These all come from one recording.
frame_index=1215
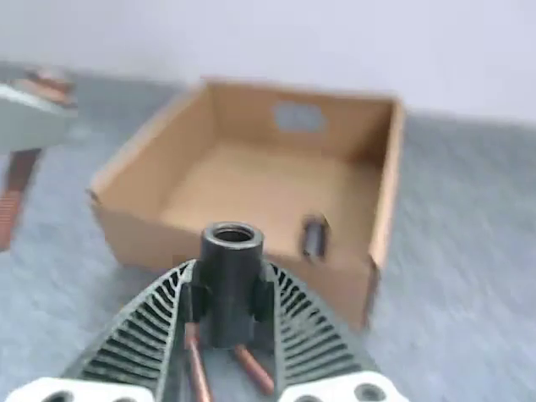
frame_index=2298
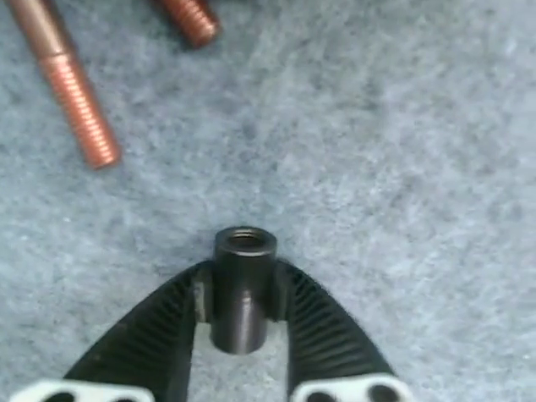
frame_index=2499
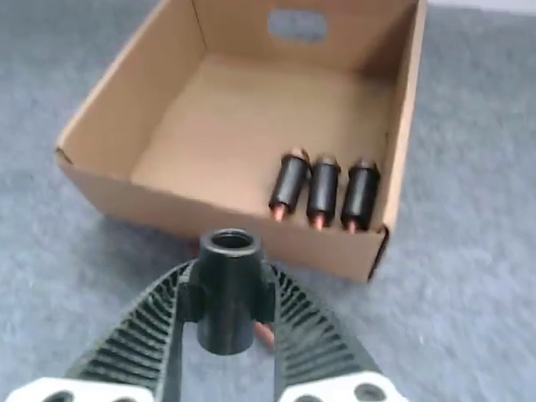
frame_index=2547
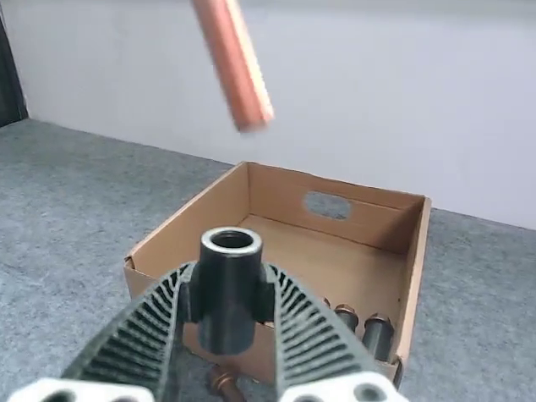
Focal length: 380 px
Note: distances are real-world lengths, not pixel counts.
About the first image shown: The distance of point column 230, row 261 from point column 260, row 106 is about 29 centimeters.
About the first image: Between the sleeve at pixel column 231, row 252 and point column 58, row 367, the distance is 18 centimeters.
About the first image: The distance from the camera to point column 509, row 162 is 36 centimeters.
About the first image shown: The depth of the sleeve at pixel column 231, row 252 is 11 centimeters.
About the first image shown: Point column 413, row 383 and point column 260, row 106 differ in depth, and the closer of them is point column 413, row 383.
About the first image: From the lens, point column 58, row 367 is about 23 centimeters away.
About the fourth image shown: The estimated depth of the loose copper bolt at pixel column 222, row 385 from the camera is 24 centimeters.
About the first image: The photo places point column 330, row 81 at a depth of 46 centimeters.
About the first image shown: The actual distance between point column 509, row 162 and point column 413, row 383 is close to 25 centimeters.
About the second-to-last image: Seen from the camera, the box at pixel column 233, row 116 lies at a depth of 31 centimeters.
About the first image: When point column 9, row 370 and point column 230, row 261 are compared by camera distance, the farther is point column 9, row 370.
